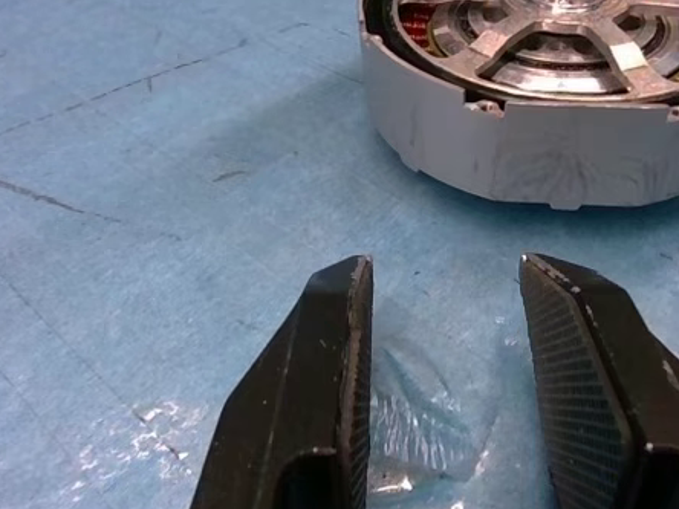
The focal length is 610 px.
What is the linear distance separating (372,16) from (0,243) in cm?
9.7

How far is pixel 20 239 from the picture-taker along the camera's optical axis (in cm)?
14.0

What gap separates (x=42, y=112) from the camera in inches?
6.90

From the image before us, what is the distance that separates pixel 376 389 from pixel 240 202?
2.31 inches

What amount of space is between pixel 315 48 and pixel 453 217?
0.280ft

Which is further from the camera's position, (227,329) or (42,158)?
(42,158)

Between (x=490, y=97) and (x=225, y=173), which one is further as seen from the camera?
(x=225, y=173)

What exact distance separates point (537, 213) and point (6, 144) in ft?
0.451

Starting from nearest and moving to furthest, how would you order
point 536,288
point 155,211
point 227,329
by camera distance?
1. point 536,288
2. point 227,329
3. point 155,211

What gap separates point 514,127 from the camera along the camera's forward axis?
0.348 feet

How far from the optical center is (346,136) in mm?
155

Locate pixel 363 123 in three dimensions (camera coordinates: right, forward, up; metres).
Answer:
(0.007, 0.159, 0.035)

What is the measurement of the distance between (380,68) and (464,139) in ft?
0.081

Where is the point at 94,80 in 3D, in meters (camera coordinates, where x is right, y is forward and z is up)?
(-0.073, 0.185, 0.052)

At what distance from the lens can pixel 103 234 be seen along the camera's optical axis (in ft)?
0.455

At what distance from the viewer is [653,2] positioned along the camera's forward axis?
0.397 ft

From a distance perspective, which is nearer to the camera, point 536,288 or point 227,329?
point 536,288

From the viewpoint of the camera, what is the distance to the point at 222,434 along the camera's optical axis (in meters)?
0.064

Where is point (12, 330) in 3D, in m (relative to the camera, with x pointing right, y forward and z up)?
(-0.062, 0.123, -0.015)

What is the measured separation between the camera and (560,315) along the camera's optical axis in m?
0.080

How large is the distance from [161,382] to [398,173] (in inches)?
2.76

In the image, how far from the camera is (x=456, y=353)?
10.8 centimetres

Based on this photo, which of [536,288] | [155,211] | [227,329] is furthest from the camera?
[155,211]
